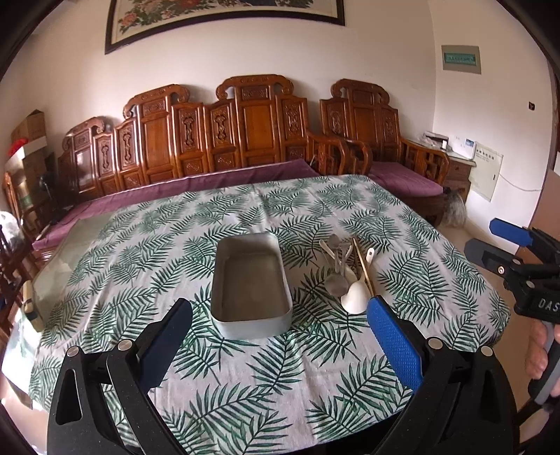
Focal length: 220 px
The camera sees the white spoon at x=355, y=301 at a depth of 13in.
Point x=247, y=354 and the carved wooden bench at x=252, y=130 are 52in apart.
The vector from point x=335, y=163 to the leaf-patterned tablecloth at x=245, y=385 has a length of 40in.
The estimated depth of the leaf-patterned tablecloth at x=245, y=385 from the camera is 9in.
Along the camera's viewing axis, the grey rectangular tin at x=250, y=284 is 16in out.
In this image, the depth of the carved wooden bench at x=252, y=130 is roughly 50in.
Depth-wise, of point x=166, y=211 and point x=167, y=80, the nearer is point x=166, y=211.
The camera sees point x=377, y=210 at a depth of 24in.
